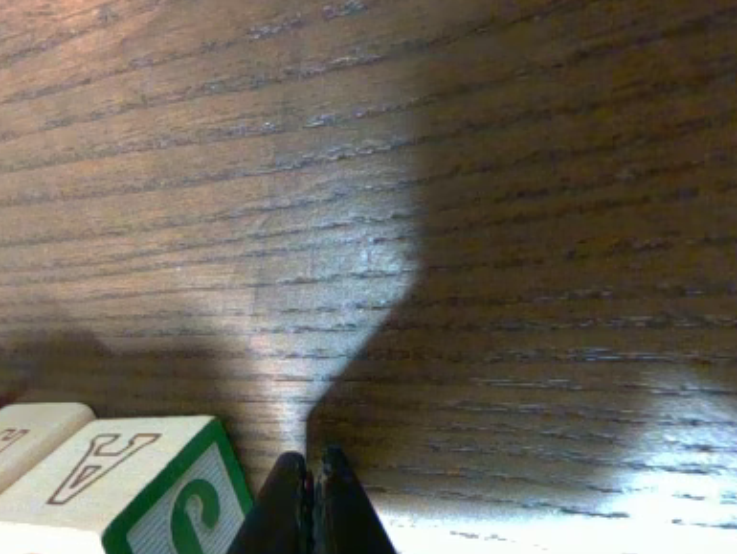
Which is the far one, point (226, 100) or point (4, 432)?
Point (4, 432).
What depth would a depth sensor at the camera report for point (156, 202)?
Around 0.091 meters.
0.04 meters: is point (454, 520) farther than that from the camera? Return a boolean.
True
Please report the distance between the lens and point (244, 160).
Around 0.083 meters.
